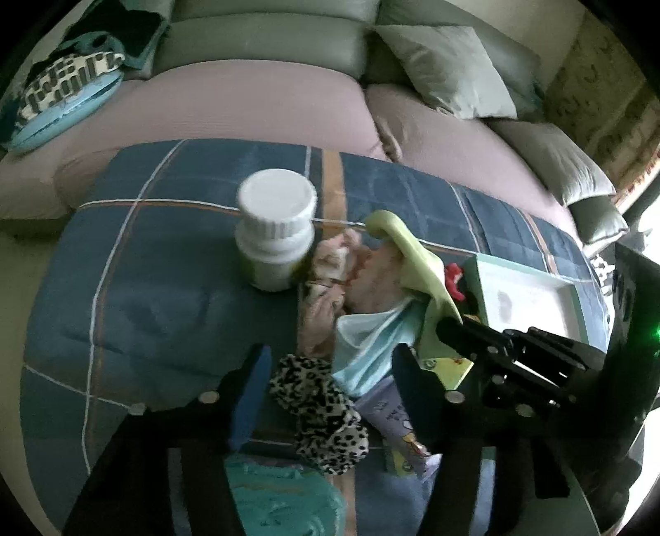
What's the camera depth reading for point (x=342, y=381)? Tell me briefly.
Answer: Point (x=342, y=381) sits about 5.7 inches away.
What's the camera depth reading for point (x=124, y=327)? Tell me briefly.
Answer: Point (x=124, y=327) sits about 6.5 inches away.
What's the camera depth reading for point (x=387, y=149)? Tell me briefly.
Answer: Point (x=387, y=149) sits about 16.9 inches away.
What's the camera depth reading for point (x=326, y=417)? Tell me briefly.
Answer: Point (x=326, y=417) sits about 5.6 inches away.
